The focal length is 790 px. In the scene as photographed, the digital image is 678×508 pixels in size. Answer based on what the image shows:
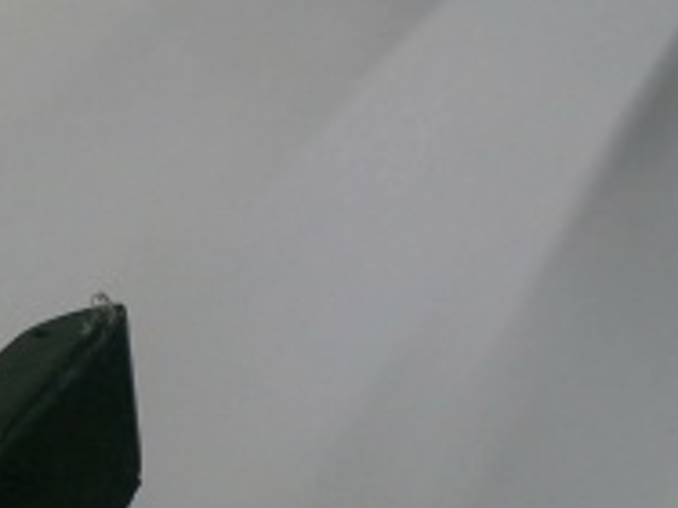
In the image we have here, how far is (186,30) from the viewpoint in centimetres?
35.1

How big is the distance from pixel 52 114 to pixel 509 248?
19.2cm

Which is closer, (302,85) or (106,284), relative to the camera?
(106,284)

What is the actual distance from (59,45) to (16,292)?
134mm

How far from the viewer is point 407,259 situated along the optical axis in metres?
0.258

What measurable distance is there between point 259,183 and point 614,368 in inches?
5.46

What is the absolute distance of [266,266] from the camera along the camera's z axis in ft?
0.864

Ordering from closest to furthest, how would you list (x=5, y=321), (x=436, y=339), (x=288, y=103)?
(x=436, y=339)
(x=5, y=321)
(x=288, y=103)

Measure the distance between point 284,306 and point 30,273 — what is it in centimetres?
9.1

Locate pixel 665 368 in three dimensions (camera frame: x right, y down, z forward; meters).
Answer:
(0.094, 0.033, 0.222)

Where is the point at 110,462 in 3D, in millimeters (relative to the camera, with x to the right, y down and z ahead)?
(-26, 24, 89)

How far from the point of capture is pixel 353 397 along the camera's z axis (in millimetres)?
229

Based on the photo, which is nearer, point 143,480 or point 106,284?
point 143,480

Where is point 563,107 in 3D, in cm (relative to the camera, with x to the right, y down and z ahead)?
(8.4, -5.5, 29.5)

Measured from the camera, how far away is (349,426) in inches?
8.78

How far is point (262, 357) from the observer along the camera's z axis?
0.241 meters

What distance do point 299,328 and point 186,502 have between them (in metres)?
0.062

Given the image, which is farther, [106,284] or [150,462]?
[106,284]

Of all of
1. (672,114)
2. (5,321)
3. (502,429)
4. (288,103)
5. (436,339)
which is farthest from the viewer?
(288,103)

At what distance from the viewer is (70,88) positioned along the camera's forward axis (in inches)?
13.18

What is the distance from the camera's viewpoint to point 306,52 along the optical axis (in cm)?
33.1

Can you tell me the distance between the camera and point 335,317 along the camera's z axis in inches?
9.72

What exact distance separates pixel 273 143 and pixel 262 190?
2.4cm
